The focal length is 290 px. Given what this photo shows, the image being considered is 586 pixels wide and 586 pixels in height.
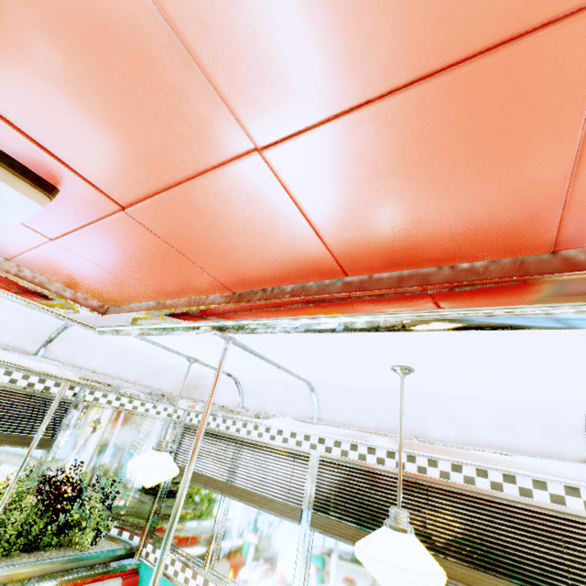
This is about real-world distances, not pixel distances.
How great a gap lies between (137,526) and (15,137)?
170 inches

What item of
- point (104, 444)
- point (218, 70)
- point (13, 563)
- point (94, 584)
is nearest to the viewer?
point (218, 70)

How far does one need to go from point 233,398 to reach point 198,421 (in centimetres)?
69

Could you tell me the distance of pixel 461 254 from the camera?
991mm

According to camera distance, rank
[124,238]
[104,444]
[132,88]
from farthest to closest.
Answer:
[104,444], [124,238], [132,88]

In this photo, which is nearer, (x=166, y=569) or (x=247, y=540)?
(x=247, y=540)

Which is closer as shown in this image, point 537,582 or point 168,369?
point 537,582

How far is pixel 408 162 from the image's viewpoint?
28.5 inches

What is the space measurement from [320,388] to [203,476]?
1798mm

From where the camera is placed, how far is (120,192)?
1058mm

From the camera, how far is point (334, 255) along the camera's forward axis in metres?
1.13

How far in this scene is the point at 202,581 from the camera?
282cm

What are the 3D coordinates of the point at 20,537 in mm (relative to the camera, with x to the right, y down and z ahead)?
(-2611, 2348, 2809)

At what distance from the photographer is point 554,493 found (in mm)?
1957

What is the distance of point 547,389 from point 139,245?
7.66 ft

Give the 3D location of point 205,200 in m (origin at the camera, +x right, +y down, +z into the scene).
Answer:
(-0.30, -0.32, 0.99)

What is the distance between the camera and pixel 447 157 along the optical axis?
2.28 feet

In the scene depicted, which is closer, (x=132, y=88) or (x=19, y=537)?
(x=132, y=88)

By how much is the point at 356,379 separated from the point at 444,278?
1.54 m

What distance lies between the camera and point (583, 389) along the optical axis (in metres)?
1.58

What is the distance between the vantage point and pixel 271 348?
80.7 inches

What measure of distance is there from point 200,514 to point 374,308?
3436 mm

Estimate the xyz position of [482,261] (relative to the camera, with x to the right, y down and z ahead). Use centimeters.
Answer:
(65, -11, 101)
